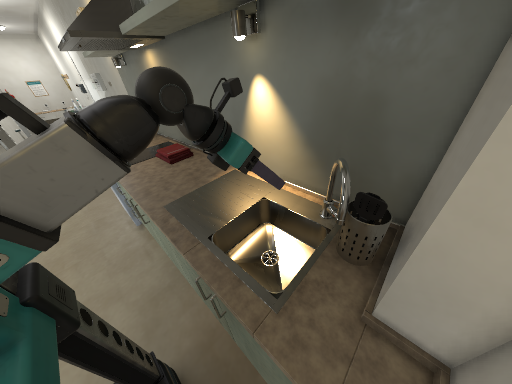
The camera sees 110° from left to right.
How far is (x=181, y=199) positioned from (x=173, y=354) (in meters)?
1.01

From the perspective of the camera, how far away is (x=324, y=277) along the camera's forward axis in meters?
0.56

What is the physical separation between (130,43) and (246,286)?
5.368 feet

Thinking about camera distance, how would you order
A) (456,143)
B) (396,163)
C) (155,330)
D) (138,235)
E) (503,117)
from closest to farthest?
(503,117) < (456,143) < (396,163) < (155,330) < (138,235)

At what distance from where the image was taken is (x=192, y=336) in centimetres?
121.1

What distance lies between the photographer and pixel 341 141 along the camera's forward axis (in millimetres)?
686

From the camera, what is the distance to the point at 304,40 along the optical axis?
615 millimetres

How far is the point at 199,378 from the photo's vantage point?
3.421ft

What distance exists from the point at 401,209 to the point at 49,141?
0.88 m

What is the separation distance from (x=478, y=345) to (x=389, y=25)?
706 millimetres

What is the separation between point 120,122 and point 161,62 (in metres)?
1.48

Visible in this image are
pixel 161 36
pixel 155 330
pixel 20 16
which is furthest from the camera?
pixel 20 16

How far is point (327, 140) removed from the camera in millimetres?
722

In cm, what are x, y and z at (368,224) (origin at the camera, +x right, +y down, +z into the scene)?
(29.9, 8.6, 48.0)

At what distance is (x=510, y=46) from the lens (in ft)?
1.03

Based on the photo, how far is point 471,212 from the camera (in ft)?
0.76

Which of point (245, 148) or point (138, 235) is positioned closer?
point (245, 148)

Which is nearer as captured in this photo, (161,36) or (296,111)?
(296,111)

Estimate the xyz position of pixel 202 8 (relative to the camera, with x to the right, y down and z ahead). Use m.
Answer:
(-0.206, -0.708, 0.698)

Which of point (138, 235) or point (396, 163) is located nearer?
point (396, 163)

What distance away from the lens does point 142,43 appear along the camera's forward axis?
1.23 meters

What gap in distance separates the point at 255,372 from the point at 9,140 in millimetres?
5067

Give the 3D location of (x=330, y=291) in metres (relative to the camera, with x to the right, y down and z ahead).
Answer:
(0.215, 0.287, 0.521)
